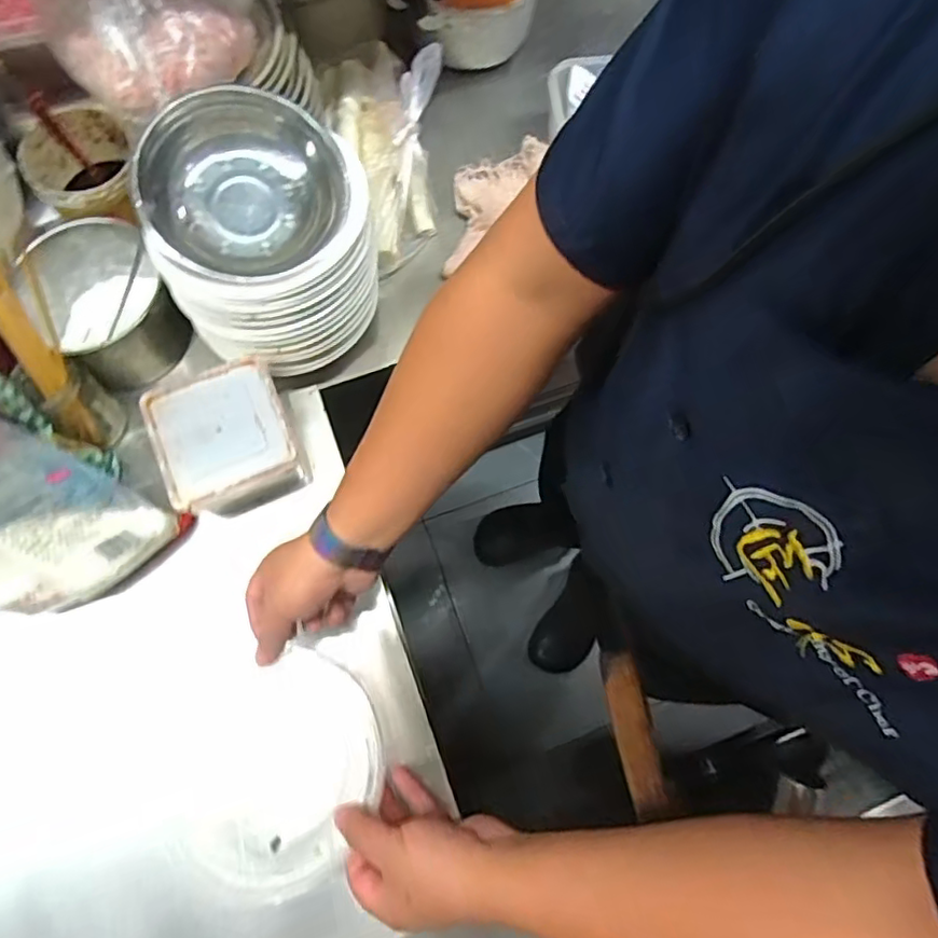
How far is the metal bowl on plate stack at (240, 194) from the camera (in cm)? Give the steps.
Edges: (133, 183), (346, 183)
Physical span ≈ 19.5 cm
Apparent span = 346 − 133 = 213 px
Focal length ≈ 640 px
Depth = focal length × physical span / apparent span = 640 × 19.5 / 213 = 58.6 cm
